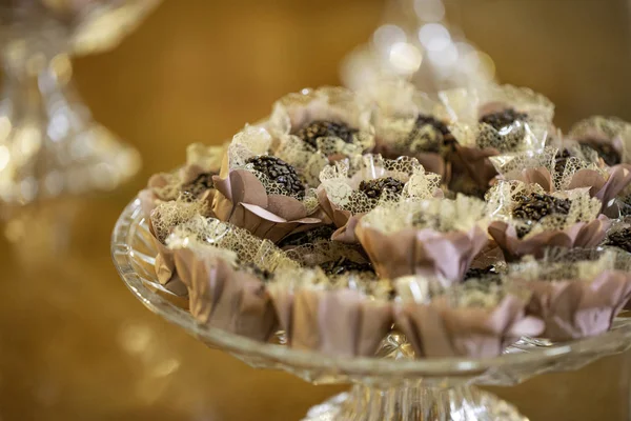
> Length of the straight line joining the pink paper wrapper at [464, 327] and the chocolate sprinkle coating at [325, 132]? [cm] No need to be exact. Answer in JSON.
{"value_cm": 16}
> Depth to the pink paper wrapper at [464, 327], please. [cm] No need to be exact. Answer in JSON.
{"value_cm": 47}
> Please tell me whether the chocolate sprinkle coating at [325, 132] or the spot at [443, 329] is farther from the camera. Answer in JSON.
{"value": "chocolate sprinkle coating at [325, 132]"}
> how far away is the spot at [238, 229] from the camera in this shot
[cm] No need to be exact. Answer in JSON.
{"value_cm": 54}
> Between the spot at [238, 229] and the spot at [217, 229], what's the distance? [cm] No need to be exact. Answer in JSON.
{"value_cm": 1}
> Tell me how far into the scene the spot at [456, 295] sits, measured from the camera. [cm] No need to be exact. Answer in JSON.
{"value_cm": 48}
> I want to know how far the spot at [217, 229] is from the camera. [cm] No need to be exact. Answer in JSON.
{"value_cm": 53}
